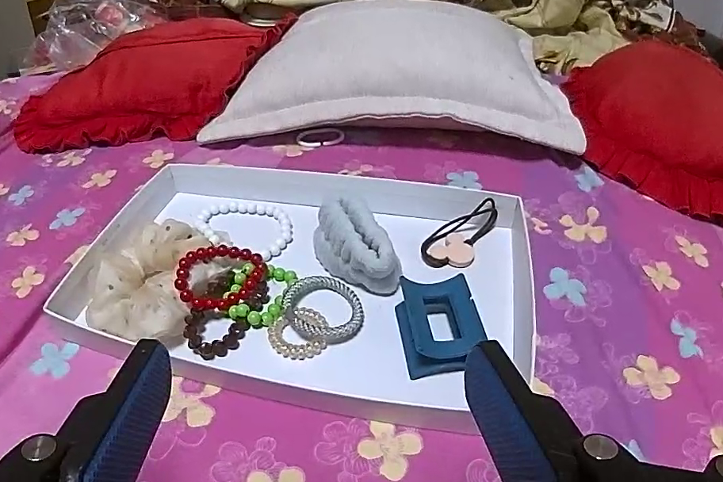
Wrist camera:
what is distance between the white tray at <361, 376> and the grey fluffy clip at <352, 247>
88 mm

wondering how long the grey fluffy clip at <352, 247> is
81 mm

